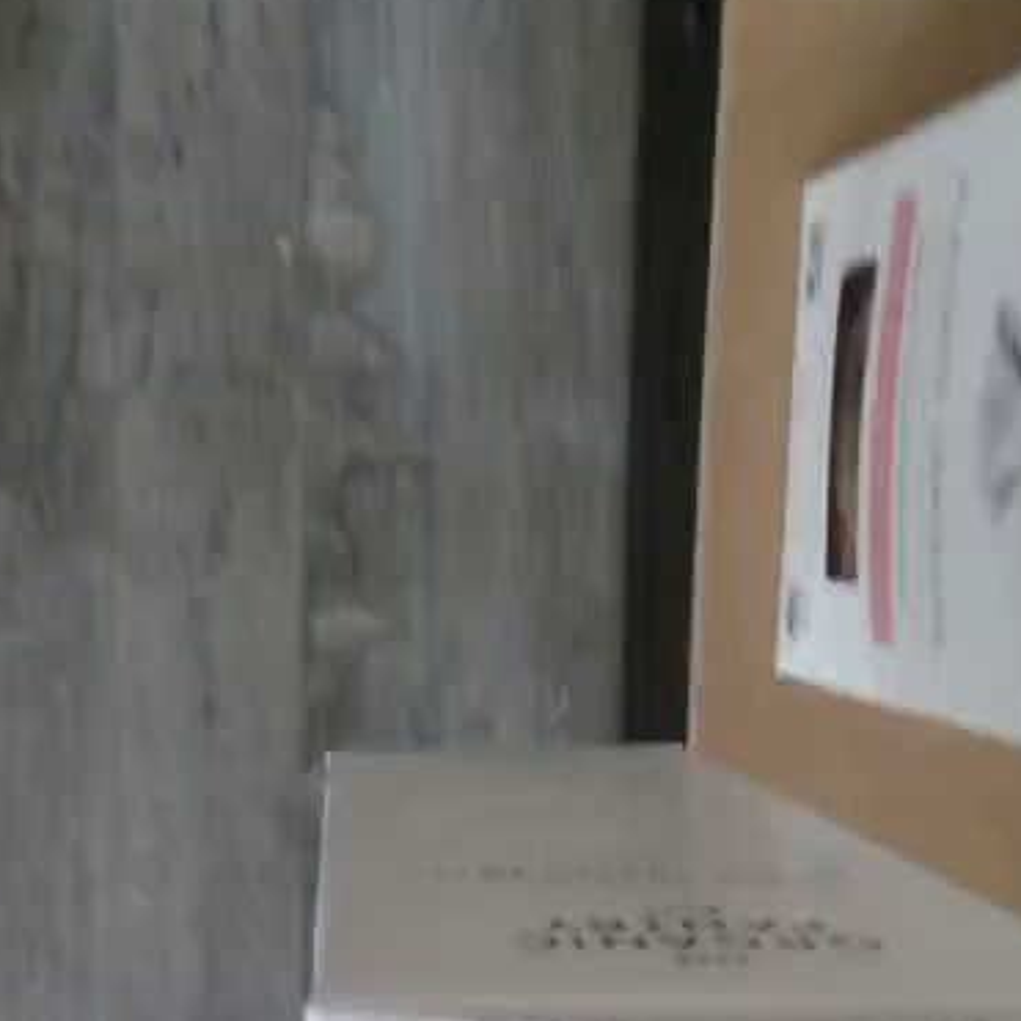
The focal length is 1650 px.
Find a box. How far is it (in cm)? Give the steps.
Position in the image: (964, 499)
Edge pixels: (960, 108), (960, 722)
Size in pixels = 722 - 108 = 614 px
True size ≈ 12.0 cm
Distance = focal length · true size / size in pixels = 1650 · 12.0 / 614 = 32.2 cm
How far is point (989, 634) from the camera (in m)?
0.31
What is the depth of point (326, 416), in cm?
47.4
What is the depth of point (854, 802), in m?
0.42
